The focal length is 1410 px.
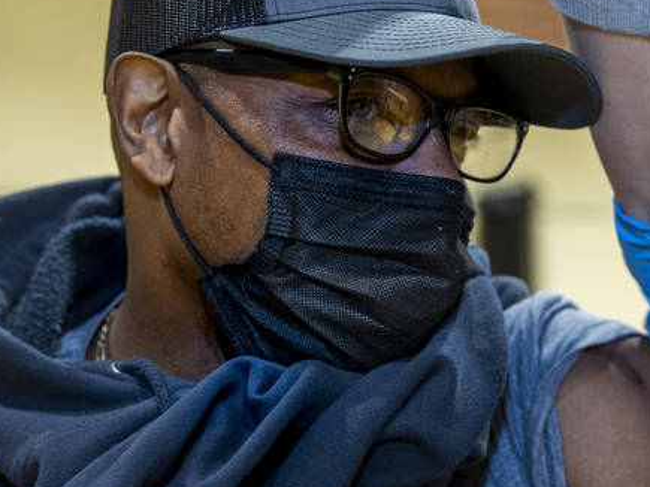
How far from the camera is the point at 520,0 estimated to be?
2948mm

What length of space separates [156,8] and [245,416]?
1.09 feet

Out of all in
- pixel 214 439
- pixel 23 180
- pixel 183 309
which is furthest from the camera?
pixel 23 180

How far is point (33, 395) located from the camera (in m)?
1.10

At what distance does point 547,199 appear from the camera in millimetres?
7975

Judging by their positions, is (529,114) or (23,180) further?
(23,180)

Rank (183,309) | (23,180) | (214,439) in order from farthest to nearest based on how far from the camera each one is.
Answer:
1. (23,180)
2. (183,309)
3. (214,439)

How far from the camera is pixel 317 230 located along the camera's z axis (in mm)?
1040

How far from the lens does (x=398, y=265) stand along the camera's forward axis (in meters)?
1.04

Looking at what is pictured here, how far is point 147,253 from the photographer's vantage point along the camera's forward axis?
1214 mm

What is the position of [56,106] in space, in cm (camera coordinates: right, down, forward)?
(-145, -74, 799)

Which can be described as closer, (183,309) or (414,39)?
(414,39)

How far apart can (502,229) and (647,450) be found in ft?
11.5

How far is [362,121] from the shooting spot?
1049 mm

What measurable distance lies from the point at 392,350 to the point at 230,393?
0.41 feet

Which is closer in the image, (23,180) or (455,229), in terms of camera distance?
(455,229)

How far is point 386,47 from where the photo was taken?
3.24 ft

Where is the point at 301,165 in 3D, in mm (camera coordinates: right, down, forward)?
(-17, -57, 1049)

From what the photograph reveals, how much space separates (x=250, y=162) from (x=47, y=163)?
7.05 m

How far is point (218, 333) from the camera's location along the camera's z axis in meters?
1.17

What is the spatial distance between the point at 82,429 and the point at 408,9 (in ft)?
1.25

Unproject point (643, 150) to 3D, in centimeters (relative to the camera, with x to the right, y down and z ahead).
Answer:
(21, -6, 91)

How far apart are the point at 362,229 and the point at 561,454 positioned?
0.78 ft
